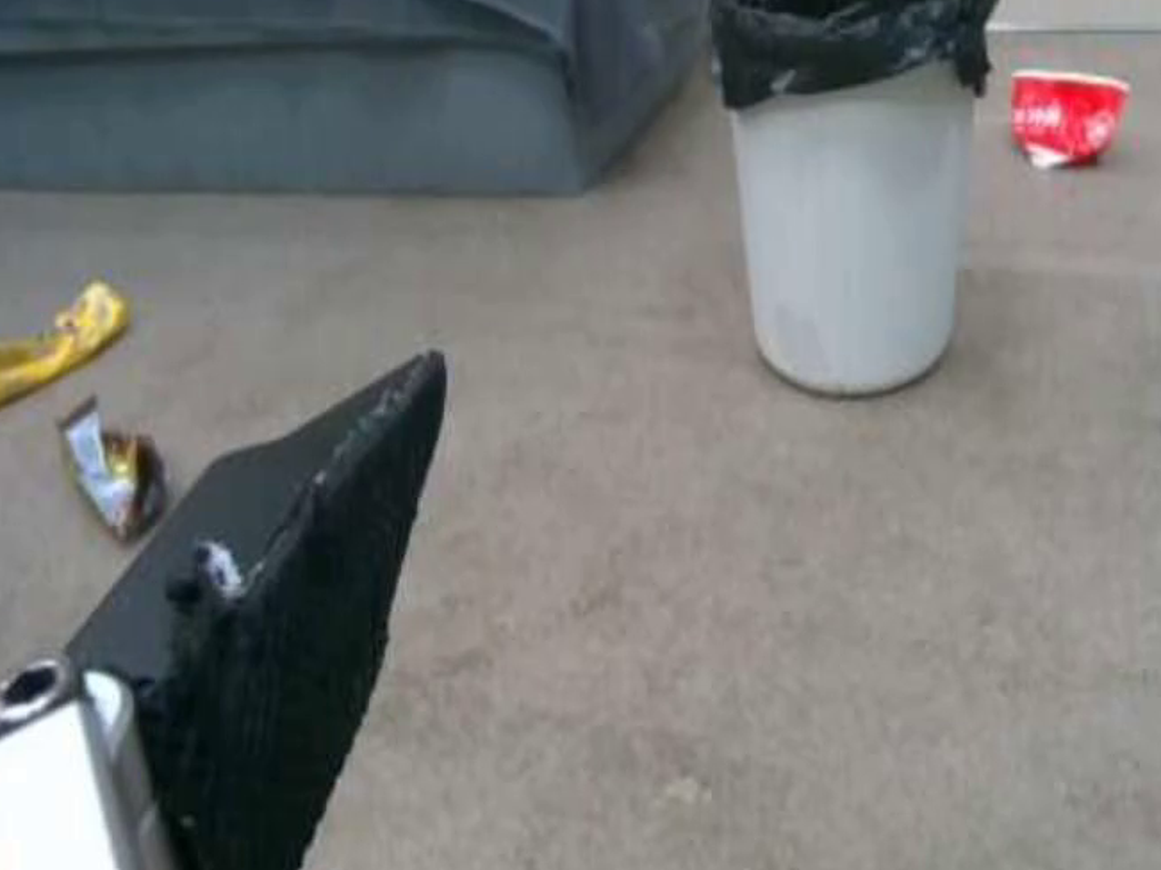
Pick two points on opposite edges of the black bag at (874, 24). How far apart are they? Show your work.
Actual span: about 21.6 cm
Edges: (714, 35), (986, 18)
Span in pixels = sqrt((986 - 714)^2 + (35 - 18)^2) = 273 px
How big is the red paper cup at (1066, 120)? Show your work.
Actual span: about 13.4 cm
Edges: (1011, 117), (1118, 124)
Span in pixels = sqrt((1118 - 1011)^2 + (124 - 117)^2) = 107 px
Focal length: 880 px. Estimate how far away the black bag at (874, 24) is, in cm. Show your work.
Distance = focal length * actual span / span in pixels = 880 * 21.6 / 273 = 69.6 cm
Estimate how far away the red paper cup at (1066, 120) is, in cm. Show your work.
Distance = focal length * actual span / span in pixels = 880 * 13.4 / 107 = 110.2 cm
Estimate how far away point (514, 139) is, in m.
1.216
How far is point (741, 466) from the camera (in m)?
0.738
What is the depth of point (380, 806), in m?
0.517
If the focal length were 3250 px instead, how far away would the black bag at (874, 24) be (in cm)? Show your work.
Distance = focal length * actual span / span in pixels = 3250 * 21.6 / 273 = 257.1 cm
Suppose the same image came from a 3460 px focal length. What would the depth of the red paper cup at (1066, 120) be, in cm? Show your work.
Distance = focal length * actual span / span in pixels = 3460 * 13.4 / 107 = 433.3 cm
